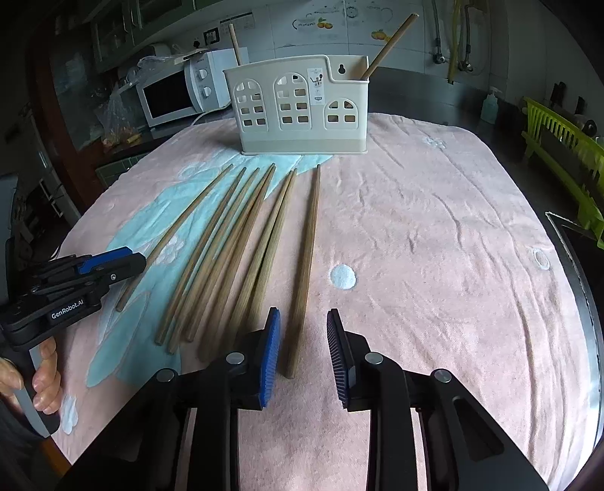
depth reading for the spot at (308, 108)	26 cm.
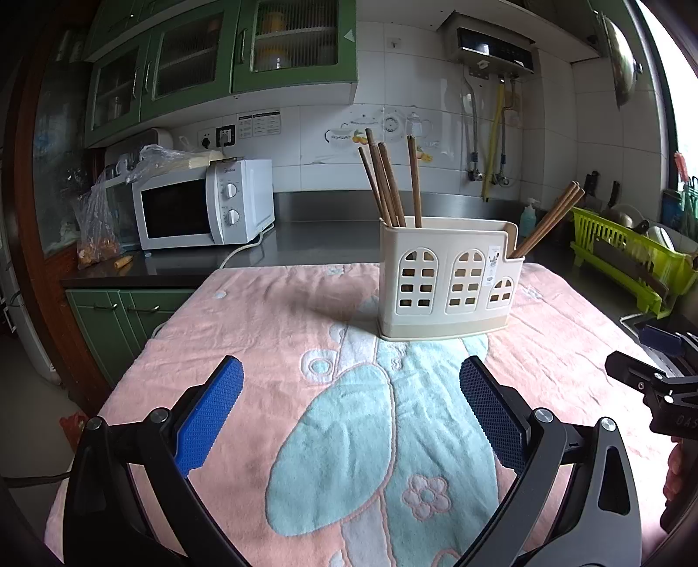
depth reading for the spot at (398, 327)	33 cm.
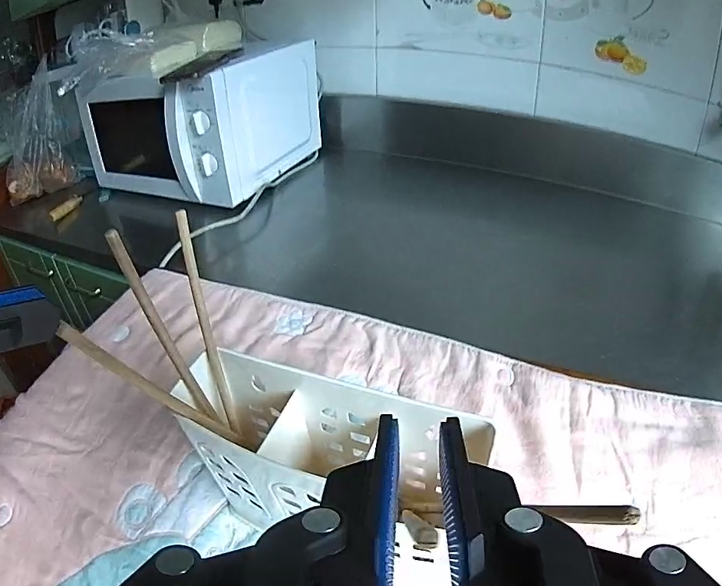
depth reading for the spot at (643, 327)	52 cm.
